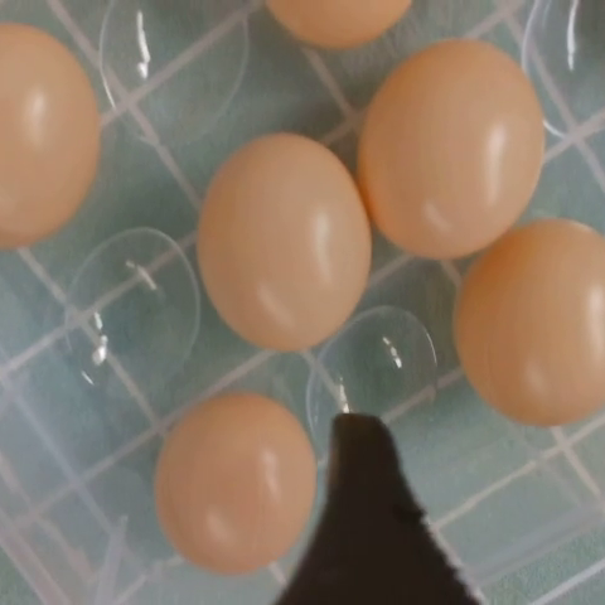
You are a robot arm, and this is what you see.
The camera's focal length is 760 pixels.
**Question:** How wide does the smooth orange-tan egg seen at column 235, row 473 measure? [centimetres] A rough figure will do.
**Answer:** 4 centimetres

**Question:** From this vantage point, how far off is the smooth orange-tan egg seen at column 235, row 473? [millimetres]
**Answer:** 200 millimetres

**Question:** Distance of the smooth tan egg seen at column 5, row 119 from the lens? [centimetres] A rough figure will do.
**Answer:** 17 centimetres

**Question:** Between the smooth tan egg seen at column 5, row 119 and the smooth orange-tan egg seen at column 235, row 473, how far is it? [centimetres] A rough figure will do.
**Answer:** 10 centimetres

